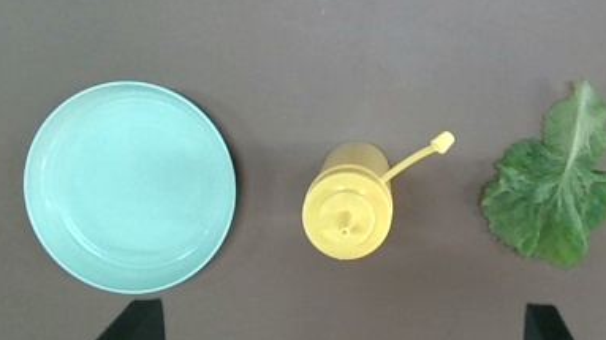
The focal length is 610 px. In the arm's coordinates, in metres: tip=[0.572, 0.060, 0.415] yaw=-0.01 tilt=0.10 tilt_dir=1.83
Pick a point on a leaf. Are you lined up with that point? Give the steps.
Leaf: at (548, 196)
Spot straight below the gripper: (387, 149)
Error right in the image ≈ 0.147 m
Error up in the image ≈ -0.045 m
Image right, in the arm's axes = (cos(yaw), sin(yaw)) = (cos(-0.01), sin(-0.01)) = (1.000, -0.010)
Image up, in the arm's axes = (-sin(yaw), cos(yaw)) = (0.010, 1.000)
Move = error right × image right + error up × image up = 0.147 × (1.000, -0.010) + (-0.045) × (0.010, 1.000) = (0.147, -0.046) m
Target = tip + move = (0.572, 0.060) + (0.147, -0.046) = (0.719, 0.014) m
Length of the move = √(0.147² + (-0.046)²) = 0.154 m
Lined up (within 0.02 m)? 0.154 ≥ 0.02, so no
